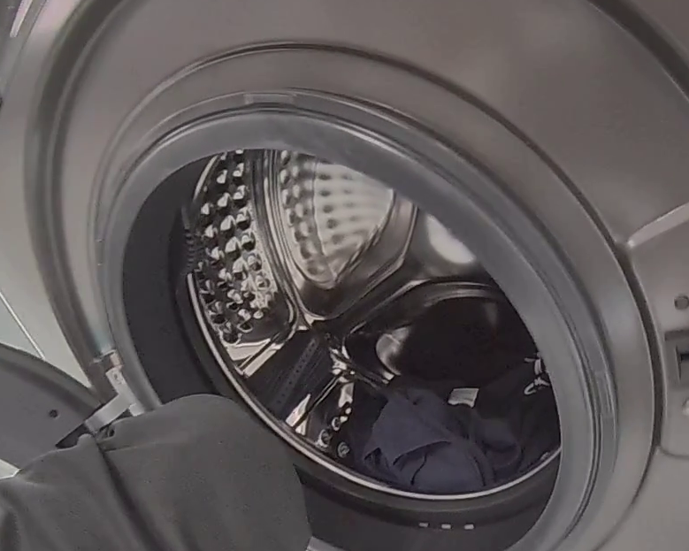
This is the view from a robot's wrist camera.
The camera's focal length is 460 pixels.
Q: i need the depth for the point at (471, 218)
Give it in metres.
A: I'd say 0.156 m.
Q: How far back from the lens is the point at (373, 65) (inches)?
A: I'd say 6.2 in.
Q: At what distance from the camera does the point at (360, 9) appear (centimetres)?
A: I'd say 15.2 cm.
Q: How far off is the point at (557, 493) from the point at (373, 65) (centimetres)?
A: roughly 19.2 cm
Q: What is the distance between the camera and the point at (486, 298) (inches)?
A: Close to 21.6 in.
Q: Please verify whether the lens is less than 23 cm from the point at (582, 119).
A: Yes.
